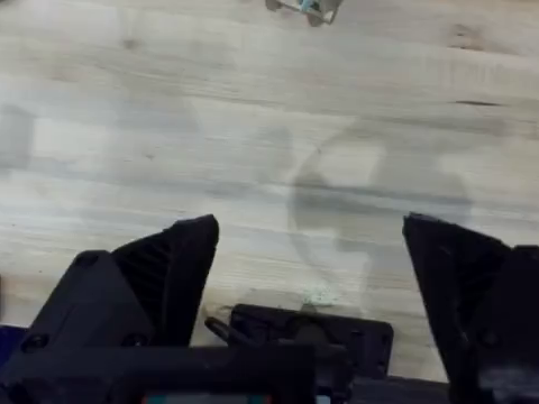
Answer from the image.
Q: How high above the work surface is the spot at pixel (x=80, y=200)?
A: 0 millimetres
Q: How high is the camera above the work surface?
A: 487 millimetres
